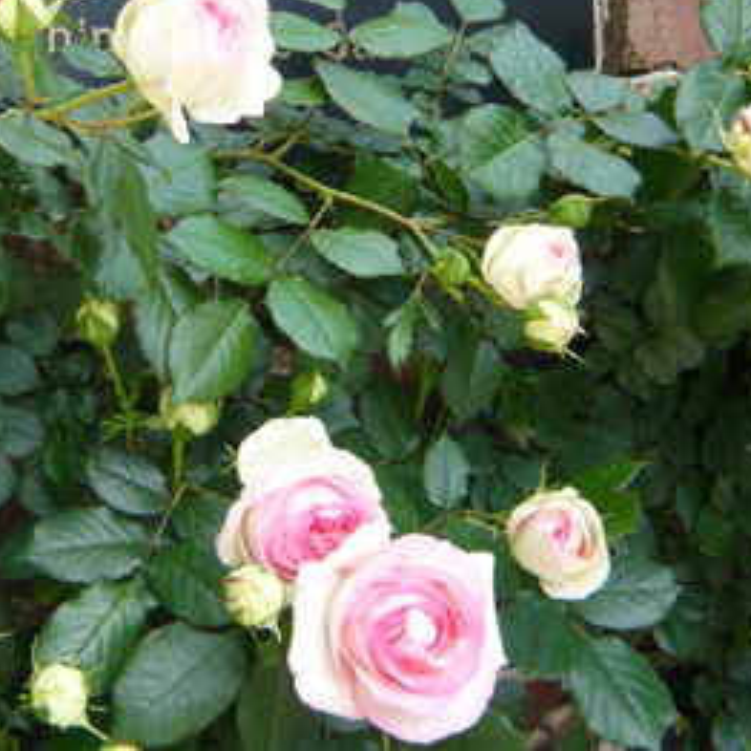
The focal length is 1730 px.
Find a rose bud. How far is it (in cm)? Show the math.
Pixel: (560, 543)
Opposite edges: (531, 497), (591, 591)
Apparent size = sqrt((591 - 531)^2 + (591 - 497)^2) = 112 px
Real size: about 5.5 cm
Distance from the camera = focal length * real size / apparent size = 1730 * 5.5 / 112 = 85.0 cm
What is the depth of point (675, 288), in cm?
98.6
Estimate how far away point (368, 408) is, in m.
0.99
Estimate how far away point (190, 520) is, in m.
0.86
